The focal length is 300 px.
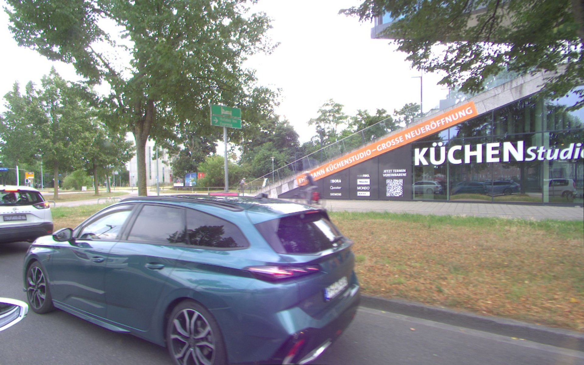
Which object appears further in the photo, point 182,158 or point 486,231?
point 182,158

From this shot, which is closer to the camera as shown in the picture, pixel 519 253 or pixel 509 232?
pixel 519 253

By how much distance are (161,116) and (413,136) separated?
1379 centimetres

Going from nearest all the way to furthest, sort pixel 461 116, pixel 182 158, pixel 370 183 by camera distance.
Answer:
pixel 461 116
pixel 370 183
pixel 182 158

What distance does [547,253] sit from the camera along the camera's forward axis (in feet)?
18.9

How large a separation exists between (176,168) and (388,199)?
174 feet

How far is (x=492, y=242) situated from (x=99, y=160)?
39.9 metres

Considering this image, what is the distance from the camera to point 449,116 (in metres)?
16.4

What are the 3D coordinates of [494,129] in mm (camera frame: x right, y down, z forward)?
(16618, -4602, 24514)

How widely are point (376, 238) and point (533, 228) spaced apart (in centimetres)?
470

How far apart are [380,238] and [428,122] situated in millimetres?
12203

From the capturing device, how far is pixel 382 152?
61.0ft

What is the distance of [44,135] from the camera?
86.9 feet

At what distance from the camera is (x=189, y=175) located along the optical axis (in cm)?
6139

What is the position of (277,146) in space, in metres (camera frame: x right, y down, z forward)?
(-3.13, -8.36, 62.02)

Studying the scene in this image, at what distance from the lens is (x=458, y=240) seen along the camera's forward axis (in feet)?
23.1

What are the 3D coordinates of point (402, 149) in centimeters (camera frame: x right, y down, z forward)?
(663, -223, 1790)

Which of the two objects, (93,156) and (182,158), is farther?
(182,158)

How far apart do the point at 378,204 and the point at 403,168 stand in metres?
2.95

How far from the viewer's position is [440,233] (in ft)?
25.9

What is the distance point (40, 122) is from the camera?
26.0m

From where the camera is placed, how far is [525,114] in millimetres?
22331

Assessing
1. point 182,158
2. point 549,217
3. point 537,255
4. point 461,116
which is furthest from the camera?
point 182,158
